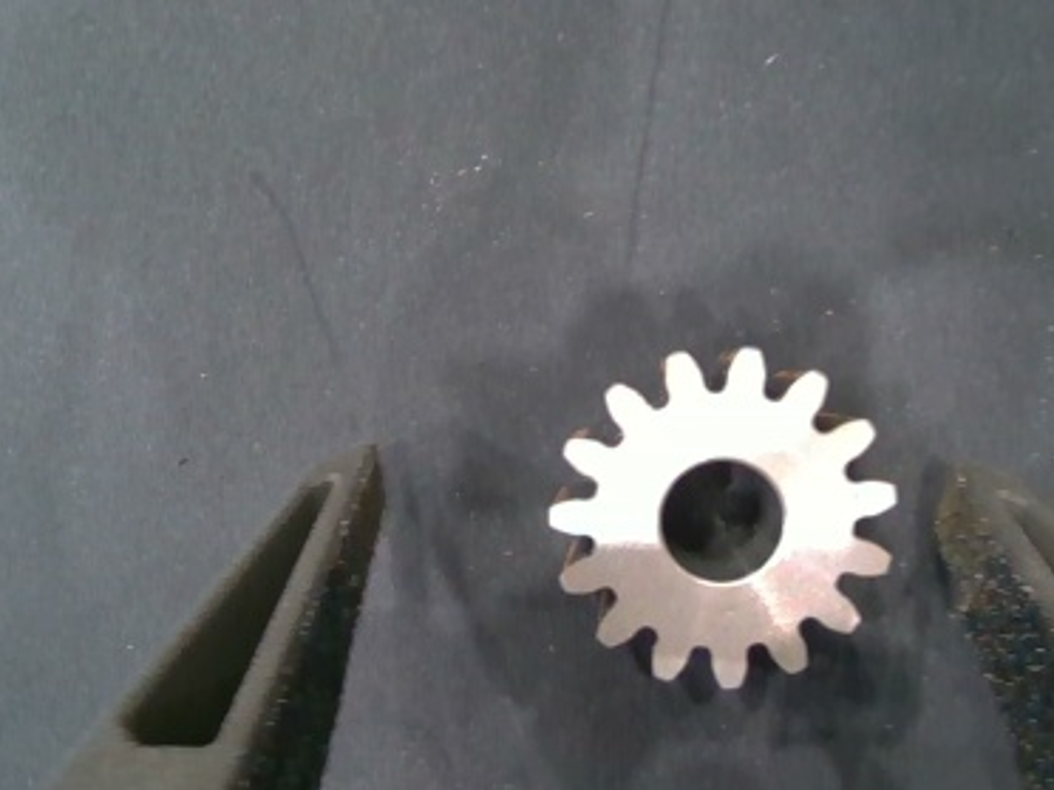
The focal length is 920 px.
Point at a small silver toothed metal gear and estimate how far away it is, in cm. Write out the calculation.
Location: (670, 570)
Edge pixels: (709, 654), (735, 355)
Span in pixels = √((735 − 709)² + (654 − 355)²) = 300 px
Real span ≈ 3.8 cm
Distance = focal length × real span / span in pixels = 920 × 3.8 / 300 = 11.7 cm
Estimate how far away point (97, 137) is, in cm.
13.2
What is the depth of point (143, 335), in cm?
13.5
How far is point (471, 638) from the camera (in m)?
0.140
